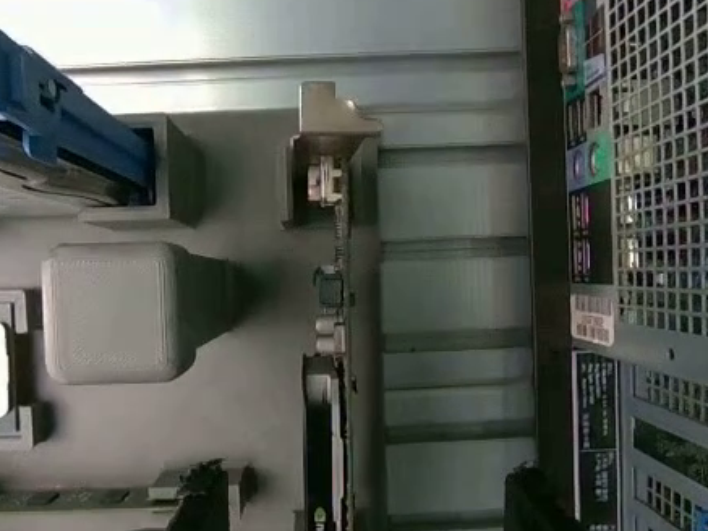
1. Say the depth of the spot at (313, 528). [millimeters] No need to be exact.
around 195 millimetres
2. depth of the spot at (375, 263)
[millimeters] No need to be exact.
around 272 millimetres
3. Distance from the spot at (149, 39) to the spot at (169, 174)? [millimeters] No need to be exact.
around 79 millimetres
4. am i right that the spot at (686, 182) is further from camera than the spot at (224, 60)
no
